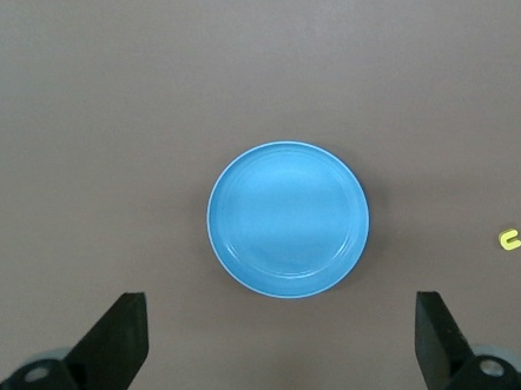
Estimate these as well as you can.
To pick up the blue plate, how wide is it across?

7.8 inches

